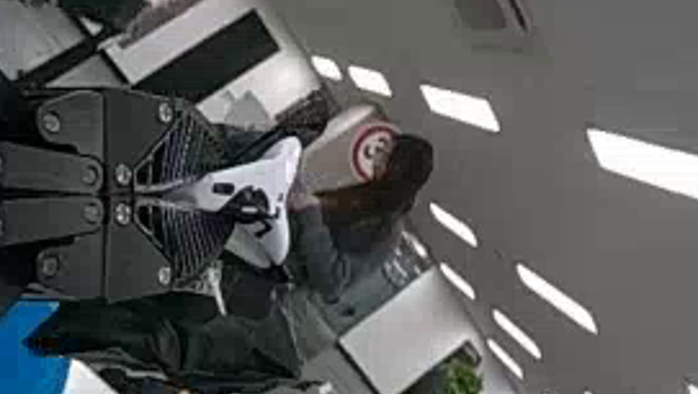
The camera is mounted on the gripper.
If I'm looking through this camera, how far away is pixel (266,78)? Use a full sentence. Answer: The camera is separated from pixel (266,78) by 8.04 metres.
Tell me the distance from the viewpoint to pixel (297,88). Use a full sentence. Answer: The estimated depth of pixel (297,88) from the camera is 8.18 metres.
From this vantage point, how far off is pixel (603,361)? Use a full sentence. Answer: In this image, the depth of pixel (603,361) is roughly 5.18 metres.
Tell me the distance from the viewpoint to pixel (575,266). Use a full sentence. Answer: Measured from the camera, pixel (575,266) is 4.53 metres away.
Which has the larger distance to the camera, pixel (606,253) or pixel (681,176)? Use a full sentence. Answer: Checking pixel (606,253) against pixel (681,176), the farther from the camera turns out to be pixel (606,253).
how far away is pixel (266,78) from pixel (606,253)
Use a full sentence. Answer: The segment joining pixel (606,253) and pixel (266,78) has a length of 5.52 metres.
Guess how far pixel (184,70) is from the lens. Use a full sentence. Answer: From the lens, pixel (184,70) is about 7.68 metres away.
